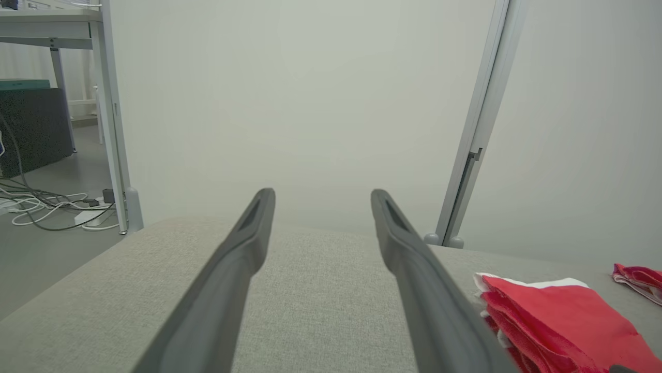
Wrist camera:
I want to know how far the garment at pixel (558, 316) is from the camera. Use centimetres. 23
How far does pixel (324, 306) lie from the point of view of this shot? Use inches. 11
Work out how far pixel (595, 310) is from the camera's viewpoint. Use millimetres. 242
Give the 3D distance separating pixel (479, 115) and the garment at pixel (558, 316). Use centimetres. 52
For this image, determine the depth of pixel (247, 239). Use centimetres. 8
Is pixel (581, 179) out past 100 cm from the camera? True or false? False
